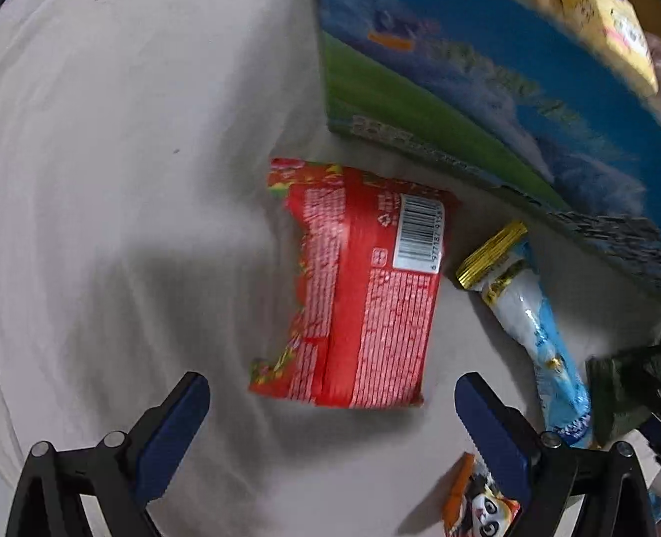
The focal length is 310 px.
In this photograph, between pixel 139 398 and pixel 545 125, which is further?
pixel 139 398

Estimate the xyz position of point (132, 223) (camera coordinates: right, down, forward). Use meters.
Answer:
(-0.095, -0.023, 0.124)

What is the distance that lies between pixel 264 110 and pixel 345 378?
0.122m

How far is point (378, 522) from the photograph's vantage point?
0.436ft

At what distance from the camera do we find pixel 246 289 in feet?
0.421

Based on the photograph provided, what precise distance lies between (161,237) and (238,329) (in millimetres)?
56

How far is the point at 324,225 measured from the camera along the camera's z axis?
0.112 m

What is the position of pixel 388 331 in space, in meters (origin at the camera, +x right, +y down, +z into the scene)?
(0.022, 0.024, 0.116)

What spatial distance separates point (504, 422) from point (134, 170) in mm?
184

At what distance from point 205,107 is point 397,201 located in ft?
0.328

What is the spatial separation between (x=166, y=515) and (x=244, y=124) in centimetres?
23.0

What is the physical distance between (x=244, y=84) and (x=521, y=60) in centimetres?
12.0

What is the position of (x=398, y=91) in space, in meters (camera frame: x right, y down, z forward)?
(0.023, -0.060, 0.088)

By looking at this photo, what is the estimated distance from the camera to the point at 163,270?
12.5 centimetres

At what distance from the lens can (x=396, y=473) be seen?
132 mm

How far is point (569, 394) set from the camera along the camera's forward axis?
117mm

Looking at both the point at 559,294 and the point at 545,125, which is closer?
the point at 545,125

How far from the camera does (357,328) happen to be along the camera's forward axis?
0.375 feet

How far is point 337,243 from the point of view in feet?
0.366

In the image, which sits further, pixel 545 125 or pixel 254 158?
pixel 254 158

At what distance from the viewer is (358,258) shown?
0.112 meters
